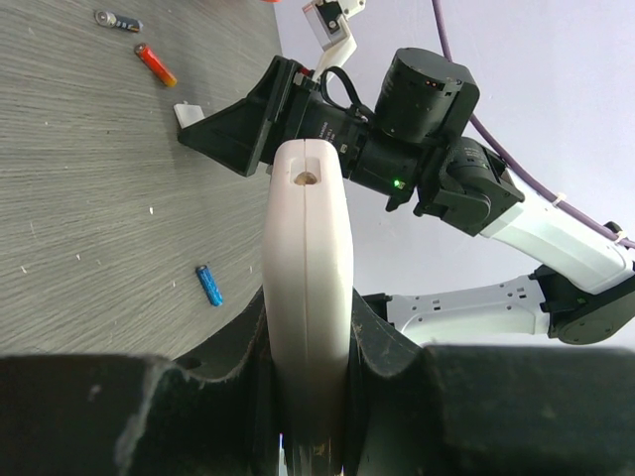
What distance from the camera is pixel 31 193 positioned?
20.4 centimetres

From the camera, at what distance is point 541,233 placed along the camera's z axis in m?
0.371

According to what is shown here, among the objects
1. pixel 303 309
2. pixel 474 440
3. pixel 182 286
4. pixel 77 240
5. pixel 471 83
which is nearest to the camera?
pixel 474 440

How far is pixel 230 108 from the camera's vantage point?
0.324 m

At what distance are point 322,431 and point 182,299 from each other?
0.866 ft

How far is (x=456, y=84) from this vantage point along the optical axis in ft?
0.916

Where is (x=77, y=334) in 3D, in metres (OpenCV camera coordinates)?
(-0.137, 0.054, 0.220)

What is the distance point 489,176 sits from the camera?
329 mm

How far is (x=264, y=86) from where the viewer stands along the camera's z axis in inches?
12.16

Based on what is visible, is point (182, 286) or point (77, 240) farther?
point (182, 286)

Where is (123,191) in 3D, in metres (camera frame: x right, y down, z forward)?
(-0.137, -0.034, 0.273)

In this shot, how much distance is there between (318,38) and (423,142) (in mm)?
121

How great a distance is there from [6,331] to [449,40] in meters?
0.792

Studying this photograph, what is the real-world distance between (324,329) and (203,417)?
1.32 inches

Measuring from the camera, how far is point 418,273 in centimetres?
82.8

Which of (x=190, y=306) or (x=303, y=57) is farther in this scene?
(x=303, y=57)

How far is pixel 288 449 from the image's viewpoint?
92 mm

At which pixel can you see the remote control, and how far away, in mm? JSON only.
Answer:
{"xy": [308, 238], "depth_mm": 72}
